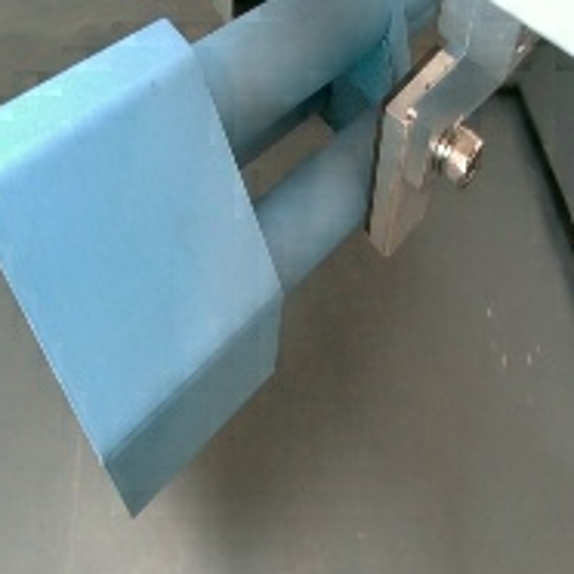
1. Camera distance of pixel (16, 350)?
Approx. 22.8 cm.
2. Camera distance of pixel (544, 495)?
Approx. 20.5 cm.
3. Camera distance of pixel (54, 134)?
Approx. 7.7 cm.
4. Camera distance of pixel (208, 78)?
Approx. 9.7 cm.
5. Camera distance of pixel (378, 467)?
Approx. 20.9 cm.
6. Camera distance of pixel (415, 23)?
Approx. 12.6 cm.
